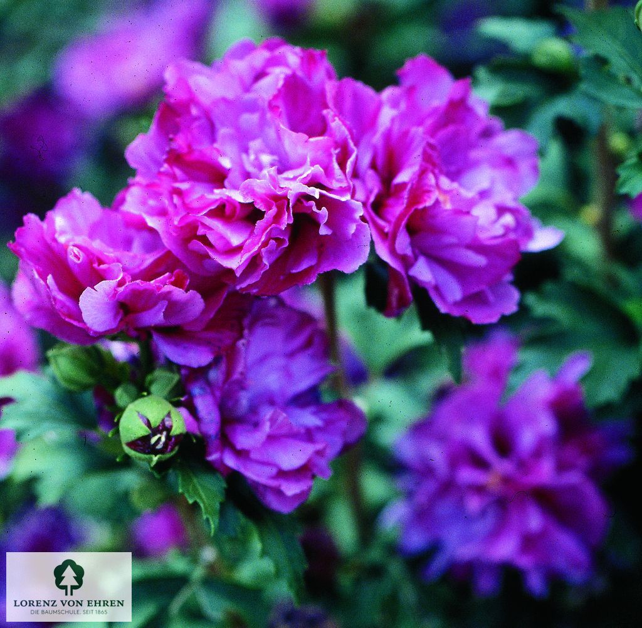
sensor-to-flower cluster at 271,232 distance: 30.5 cm
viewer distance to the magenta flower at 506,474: 40.0 cm
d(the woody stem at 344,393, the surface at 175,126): 10.2 cm
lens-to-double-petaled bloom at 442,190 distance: 32.9 cm
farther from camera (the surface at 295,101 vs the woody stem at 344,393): the woody stem at 344,393
